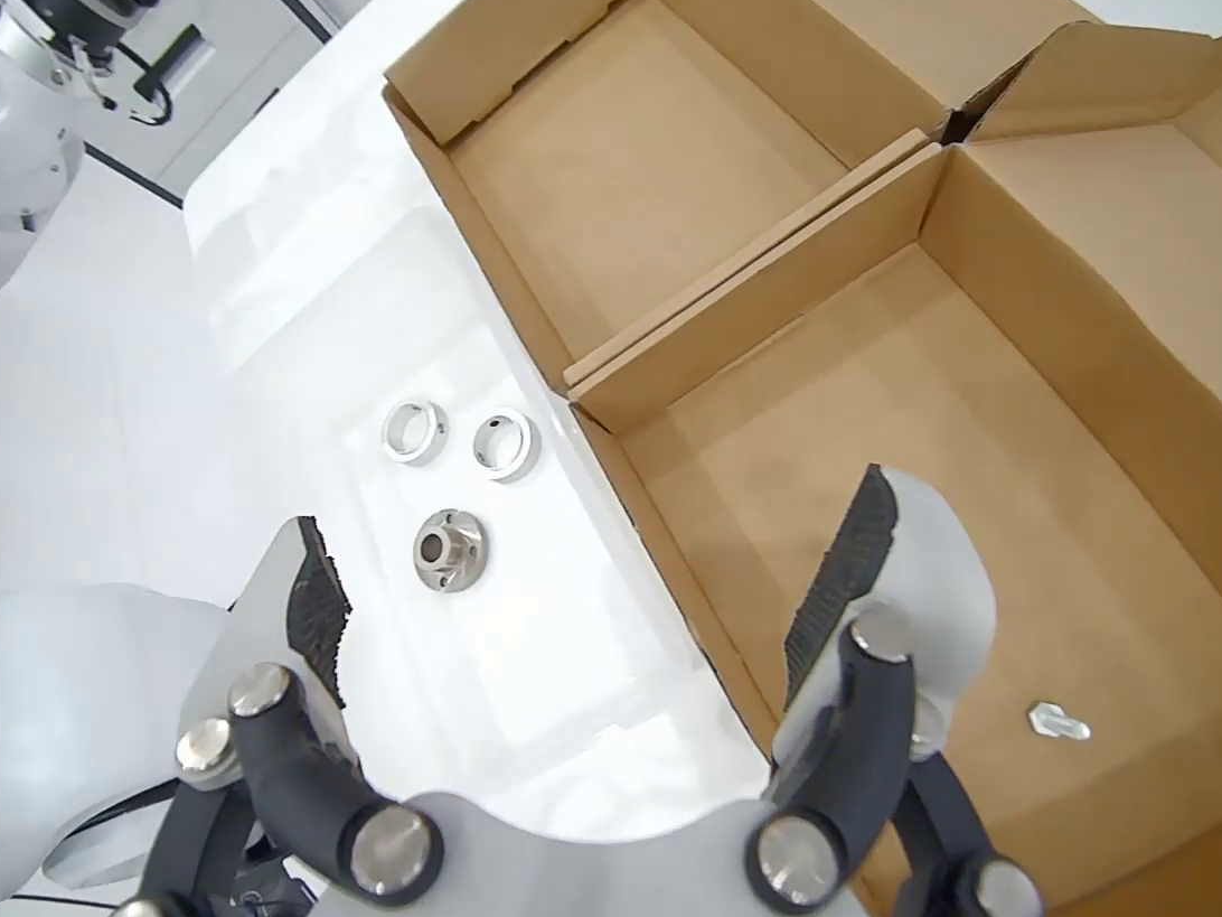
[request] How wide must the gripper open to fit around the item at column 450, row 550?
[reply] ~48 millimeters.
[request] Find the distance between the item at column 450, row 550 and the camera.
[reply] ~340 millimeters.
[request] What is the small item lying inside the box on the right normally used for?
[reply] It looks like a bolt, which is normally used to fasten parts together.
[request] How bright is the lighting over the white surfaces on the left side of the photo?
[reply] It is very bright, and the white surfaces look washed out with little detail.
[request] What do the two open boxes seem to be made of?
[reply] Brown cardboard
